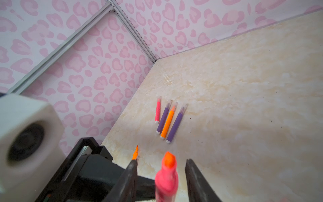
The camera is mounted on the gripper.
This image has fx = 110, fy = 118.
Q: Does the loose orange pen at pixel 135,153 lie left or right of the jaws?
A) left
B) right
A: A)
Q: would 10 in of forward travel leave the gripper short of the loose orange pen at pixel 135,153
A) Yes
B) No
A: B)
